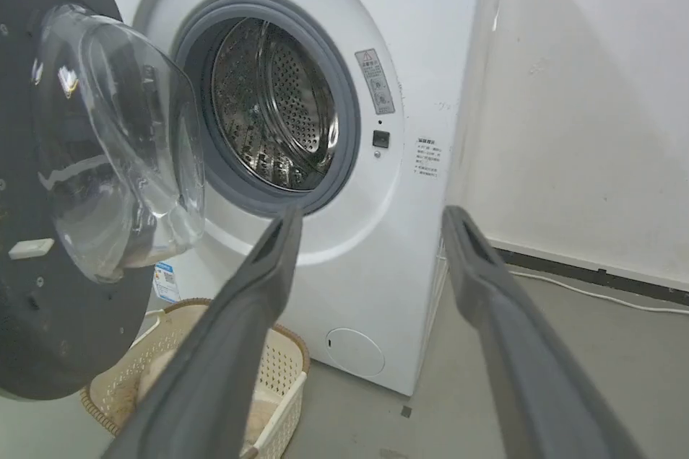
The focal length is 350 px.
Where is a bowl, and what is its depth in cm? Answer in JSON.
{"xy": [118, 141], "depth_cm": 31.9}
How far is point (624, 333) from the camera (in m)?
0.805
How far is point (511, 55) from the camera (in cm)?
81.8
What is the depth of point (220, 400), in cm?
6.1
